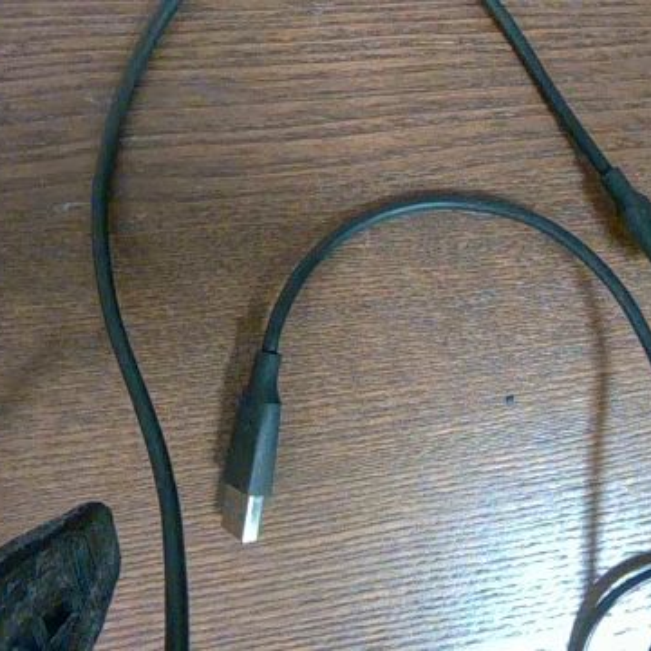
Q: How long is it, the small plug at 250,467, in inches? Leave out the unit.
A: 2.1
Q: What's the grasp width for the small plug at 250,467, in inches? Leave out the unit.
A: 0.5
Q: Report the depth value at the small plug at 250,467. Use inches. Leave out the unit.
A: 6.2
